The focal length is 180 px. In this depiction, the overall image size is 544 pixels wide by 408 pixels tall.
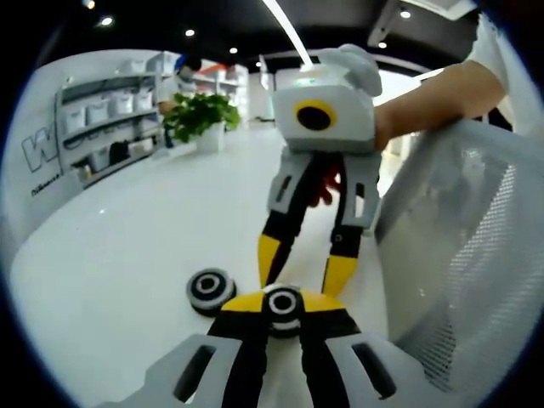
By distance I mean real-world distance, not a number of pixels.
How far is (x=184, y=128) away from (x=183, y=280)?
2.360 ft

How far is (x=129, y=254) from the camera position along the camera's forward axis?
0.599ft

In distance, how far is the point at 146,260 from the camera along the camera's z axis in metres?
0.177

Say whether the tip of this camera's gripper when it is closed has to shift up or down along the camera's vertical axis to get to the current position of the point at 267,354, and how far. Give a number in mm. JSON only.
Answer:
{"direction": "down", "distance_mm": 44}

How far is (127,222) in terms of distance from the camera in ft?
0.844

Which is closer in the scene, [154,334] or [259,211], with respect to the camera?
[154,334]

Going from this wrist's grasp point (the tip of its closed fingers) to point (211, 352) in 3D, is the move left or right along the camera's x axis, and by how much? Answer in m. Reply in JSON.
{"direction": "left", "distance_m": 0.028}

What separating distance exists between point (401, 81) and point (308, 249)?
5660 millimetres

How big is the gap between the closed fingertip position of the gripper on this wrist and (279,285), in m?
0.019

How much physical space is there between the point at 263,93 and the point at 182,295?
17.735 feet

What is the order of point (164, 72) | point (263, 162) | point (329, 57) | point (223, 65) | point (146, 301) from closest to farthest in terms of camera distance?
point (329, 57) → point (146, 301) → point (263, 162) → point (164, 72) → point (223, 65)

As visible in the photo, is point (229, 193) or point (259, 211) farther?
point (229, 193)

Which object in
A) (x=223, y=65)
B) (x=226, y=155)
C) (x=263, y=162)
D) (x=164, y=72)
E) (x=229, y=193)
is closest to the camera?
(x=229, y=193)

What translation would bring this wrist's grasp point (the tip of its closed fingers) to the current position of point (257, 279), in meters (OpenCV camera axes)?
(-0.022, 0.008, 0.046)

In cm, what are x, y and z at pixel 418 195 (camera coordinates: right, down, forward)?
(18.7, -1.8, 18.6)

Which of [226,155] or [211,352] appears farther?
[226,155]

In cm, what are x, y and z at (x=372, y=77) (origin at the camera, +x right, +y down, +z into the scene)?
(6.3, -8.7, 8.4)

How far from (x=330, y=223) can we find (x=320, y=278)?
97 millimetres

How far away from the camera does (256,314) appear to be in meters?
0.081

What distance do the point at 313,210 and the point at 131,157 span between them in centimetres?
234.5

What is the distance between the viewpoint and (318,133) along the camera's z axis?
0.118 metres

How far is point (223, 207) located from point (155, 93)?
264.8cm

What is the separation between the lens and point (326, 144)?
130 millimetres

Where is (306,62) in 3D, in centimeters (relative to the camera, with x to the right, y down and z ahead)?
(78.0, -399.1, 370.0)

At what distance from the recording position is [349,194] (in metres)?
0.127

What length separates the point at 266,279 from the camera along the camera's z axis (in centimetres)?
14.2

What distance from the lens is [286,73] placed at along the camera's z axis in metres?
4.201
